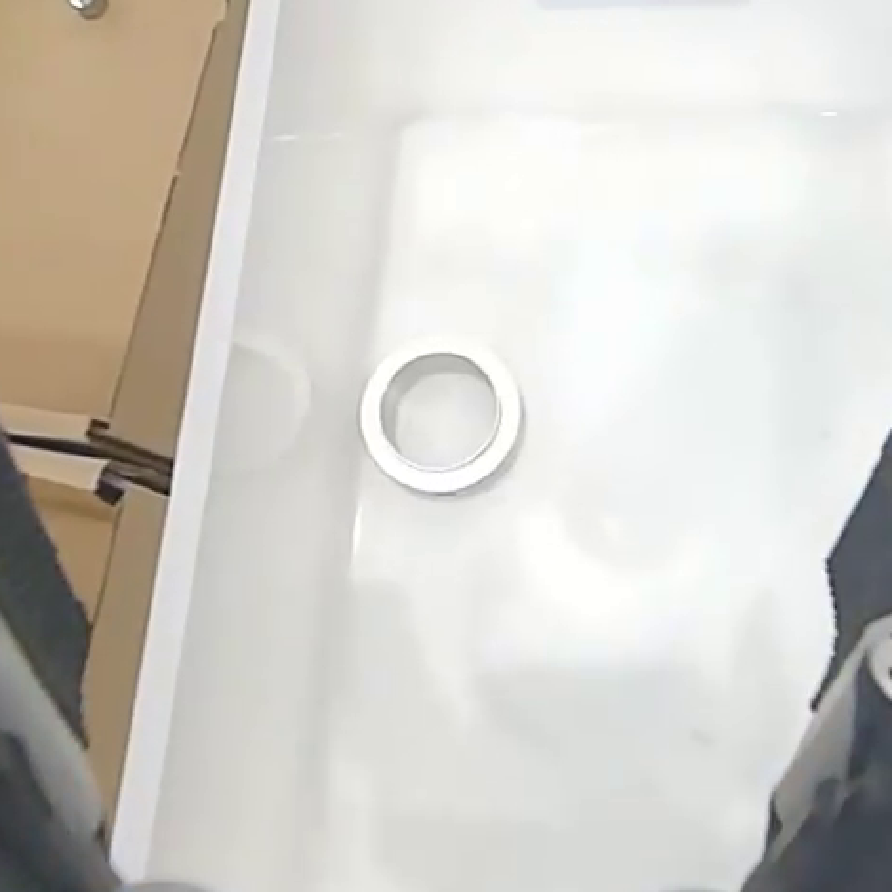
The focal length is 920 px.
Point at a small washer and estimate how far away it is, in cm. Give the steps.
Location: (485, 364)
Opposite edges: (361, 419), (521, 419)
Apparent span = 521 - 361 = 160 px
Actual span: about 5.0 cm
Distance from the camera = focal length * actual span / apparent span = 920 * 5.0 / 160 = 28.8 cm
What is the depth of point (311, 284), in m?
0.31
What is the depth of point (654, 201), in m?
0.30
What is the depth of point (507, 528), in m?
0.28
